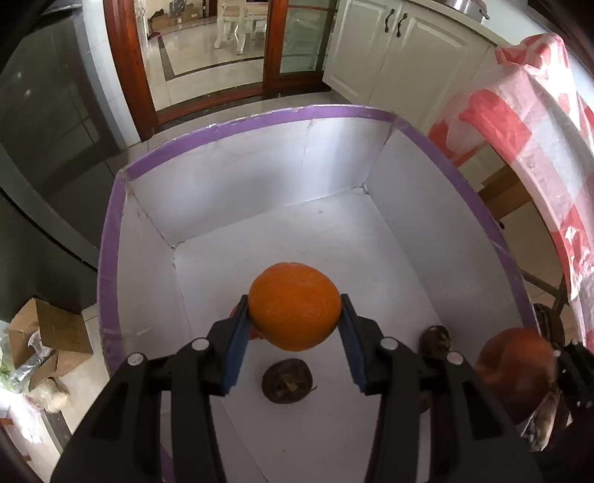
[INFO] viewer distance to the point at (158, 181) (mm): 136
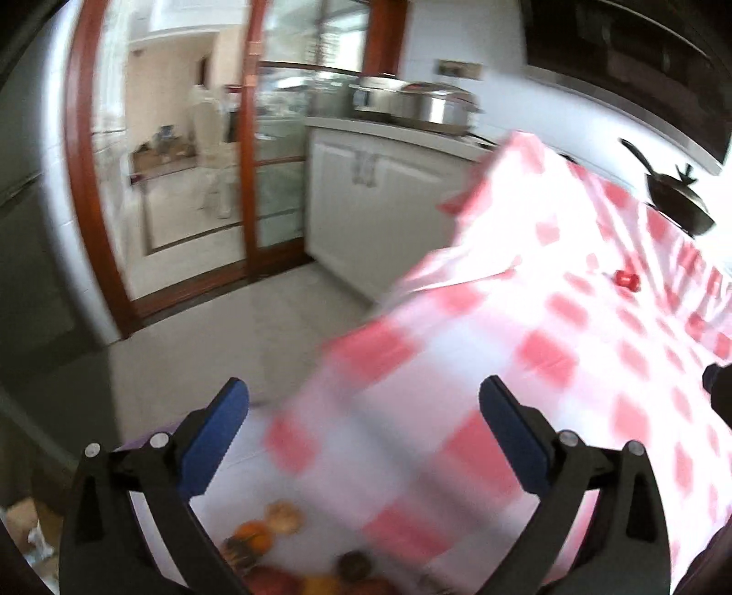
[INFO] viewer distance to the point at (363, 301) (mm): 1324
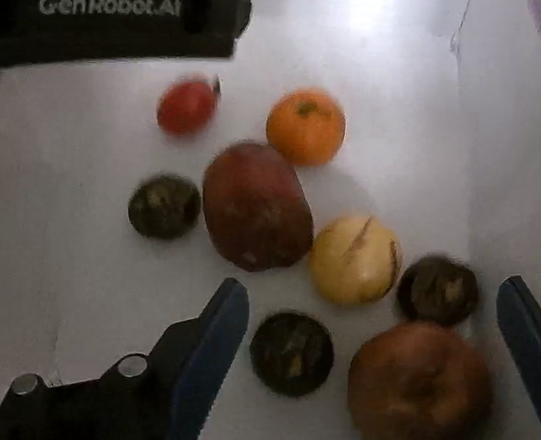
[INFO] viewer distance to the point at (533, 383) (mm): 73
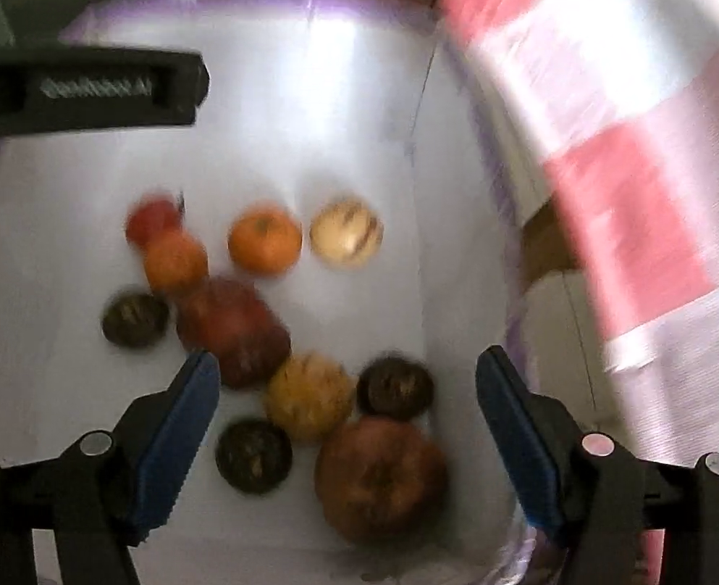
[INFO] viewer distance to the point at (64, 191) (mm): 240
